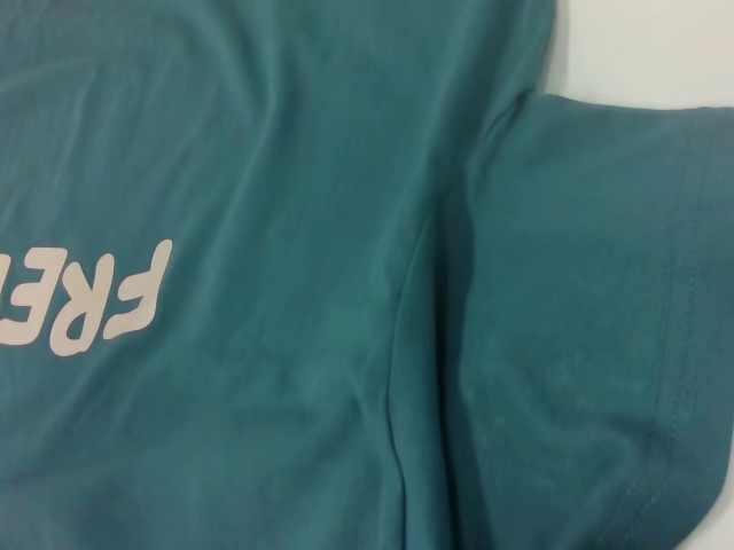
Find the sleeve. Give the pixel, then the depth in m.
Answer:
(596,320), 0.216 m

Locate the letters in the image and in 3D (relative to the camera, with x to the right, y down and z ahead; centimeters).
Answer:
(85,304), at (-13.7, 1.2, 33.3)

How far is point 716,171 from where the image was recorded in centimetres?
21.6

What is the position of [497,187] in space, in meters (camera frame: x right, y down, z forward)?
(0.045, -0.033, 0.251)

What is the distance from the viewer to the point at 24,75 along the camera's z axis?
0.451 meters

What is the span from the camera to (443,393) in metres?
0.228

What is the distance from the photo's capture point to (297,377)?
0.255 metres

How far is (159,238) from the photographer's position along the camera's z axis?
12.86 inches

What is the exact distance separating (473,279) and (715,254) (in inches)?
2.93

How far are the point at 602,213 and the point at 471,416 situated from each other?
3.11 inches

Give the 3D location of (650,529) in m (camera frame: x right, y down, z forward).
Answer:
(0.074, 0.067, 0.188)

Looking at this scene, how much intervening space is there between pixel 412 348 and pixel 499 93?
10.6 cm

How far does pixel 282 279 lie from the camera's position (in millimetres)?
279

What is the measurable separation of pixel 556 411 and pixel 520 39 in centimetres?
14.8

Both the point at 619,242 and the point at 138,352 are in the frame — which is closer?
the point at 619,242

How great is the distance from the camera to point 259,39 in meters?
0.354

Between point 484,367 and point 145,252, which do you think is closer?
point 484,367

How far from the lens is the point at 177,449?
0.871 feet

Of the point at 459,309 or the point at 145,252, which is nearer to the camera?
the point at 459,309
